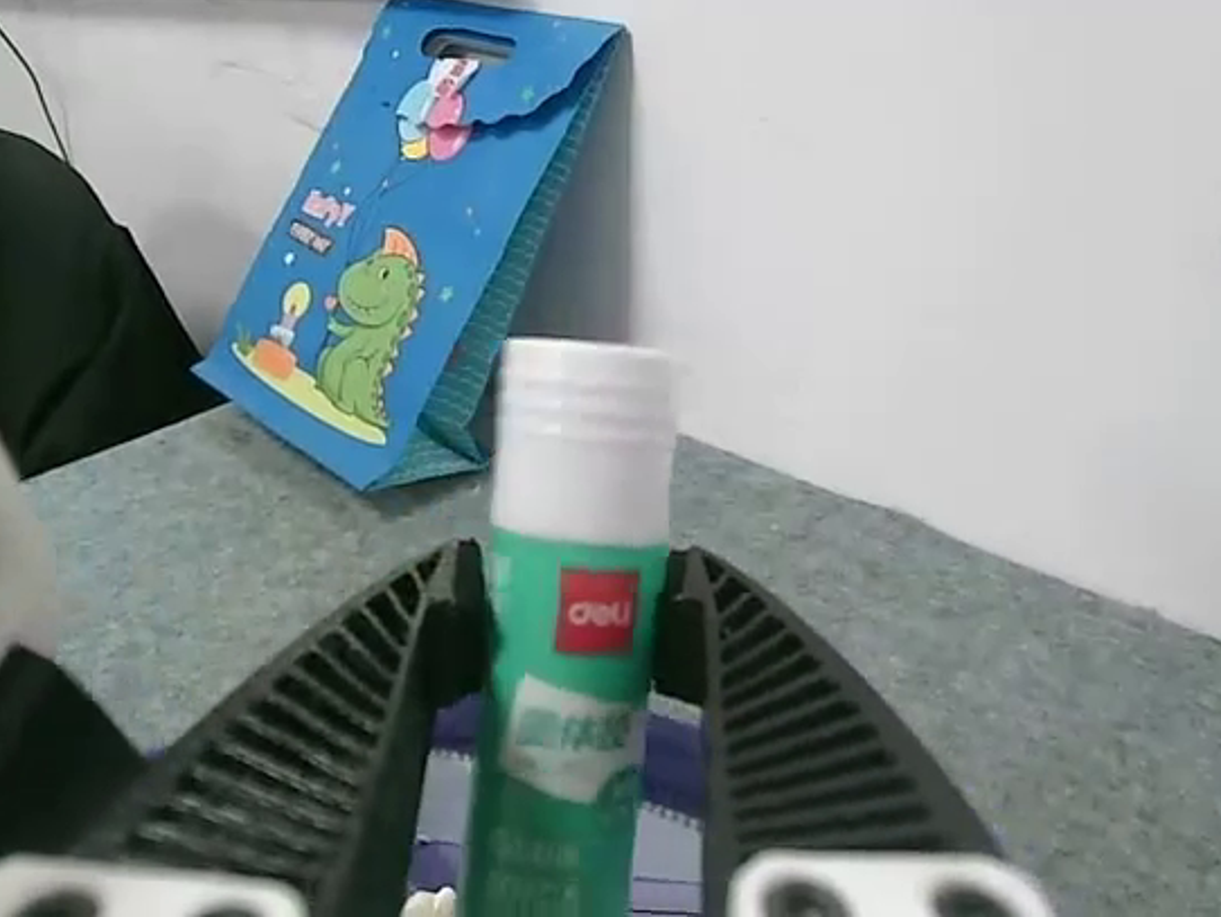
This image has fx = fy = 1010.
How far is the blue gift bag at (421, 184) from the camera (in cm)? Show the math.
Physical size ≈ 26.2 cm
Endpoints: (325, 467), (483, 4)
Size in the image = sqrt((483 - 325)^2 + (467 - 4)^2) = 489 px
Depth = focal length * physical size / size in the image = 1010 * 26.2 / 489 = 54.1 cm
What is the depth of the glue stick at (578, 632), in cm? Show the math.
Physical size ≈ 1.9 cm
Endpoints: (495, 626), (652, 639)
Size in the image = sqrt((652 - 495)^2 + (639 - 626)^2) = 158 px
Depth = focal length * physical size / size in the image = 1010 * 1.9 / 158 = 12.1 cm
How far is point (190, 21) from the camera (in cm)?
81.3
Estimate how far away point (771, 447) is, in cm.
51.4
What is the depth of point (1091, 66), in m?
0.359
